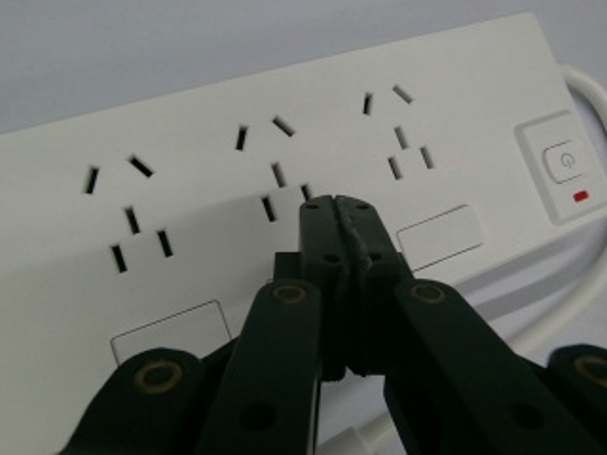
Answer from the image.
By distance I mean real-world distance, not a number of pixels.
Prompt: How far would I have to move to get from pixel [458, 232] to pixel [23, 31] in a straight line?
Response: 16.3 cm

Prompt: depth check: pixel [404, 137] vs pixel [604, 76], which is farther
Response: pixel [604, 76]

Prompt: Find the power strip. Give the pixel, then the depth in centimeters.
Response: [188, 143], 12.2 cm

